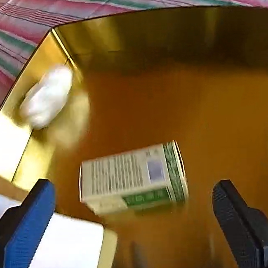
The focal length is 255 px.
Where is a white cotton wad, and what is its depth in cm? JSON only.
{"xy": [47, 95], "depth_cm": 22.6}
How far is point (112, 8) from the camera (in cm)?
36.2
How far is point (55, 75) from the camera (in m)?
0.23
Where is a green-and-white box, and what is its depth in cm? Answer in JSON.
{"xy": [134, 176], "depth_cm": 16.4}
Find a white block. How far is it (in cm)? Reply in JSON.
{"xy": [69, 257], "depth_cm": 14.5}
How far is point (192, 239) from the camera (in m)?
0.16
